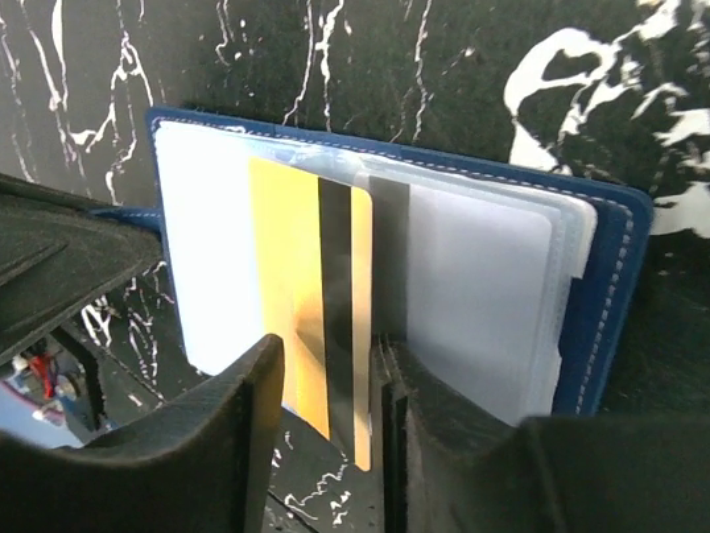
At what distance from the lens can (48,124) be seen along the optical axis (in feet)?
0.782

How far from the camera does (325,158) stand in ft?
0.461

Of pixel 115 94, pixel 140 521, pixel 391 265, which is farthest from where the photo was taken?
pixel 115 94

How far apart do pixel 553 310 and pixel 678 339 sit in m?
0.026

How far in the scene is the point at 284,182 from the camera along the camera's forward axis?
0.144 metres

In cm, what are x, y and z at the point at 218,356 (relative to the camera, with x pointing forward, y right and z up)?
(19.8, -5.2, -3.5)

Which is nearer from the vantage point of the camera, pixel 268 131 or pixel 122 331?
pixel 268 131

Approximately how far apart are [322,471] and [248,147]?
0.132 metres

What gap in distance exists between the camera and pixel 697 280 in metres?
0.103

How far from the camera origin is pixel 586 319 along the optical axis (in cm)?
11.4

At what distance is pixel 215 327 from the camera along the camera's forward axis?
19.2 cm

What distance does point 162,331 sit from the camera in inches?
9.65

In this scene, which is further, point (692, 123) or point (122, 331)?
point (122, 331)

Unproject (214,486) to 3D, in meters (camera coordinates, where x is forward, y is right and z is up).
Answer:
(0.074, -0.021, -0.032)

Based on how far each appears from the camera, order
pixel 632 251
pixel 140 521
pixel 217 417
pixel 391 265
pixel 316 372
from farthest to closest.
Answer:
pixel 316 372, pixel 391 265, pixel 632 251, pixel 217 417, pixel 140 521

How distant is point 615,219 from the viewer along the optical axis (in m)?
0.105

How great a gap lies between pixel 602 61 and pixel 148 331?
0.227 meters

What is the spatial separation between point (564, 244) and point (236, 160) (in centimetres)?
9.5

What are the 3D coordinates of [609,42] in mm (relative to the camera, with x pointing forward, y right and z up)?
(98, 48, 42)

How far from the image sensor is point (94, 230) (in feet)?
0.608

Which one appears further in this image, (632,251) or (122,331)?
(122,331)

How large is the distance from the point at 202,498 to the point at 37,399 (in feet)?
1.410

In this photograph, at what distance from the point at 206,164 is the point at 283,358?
0.065 metres
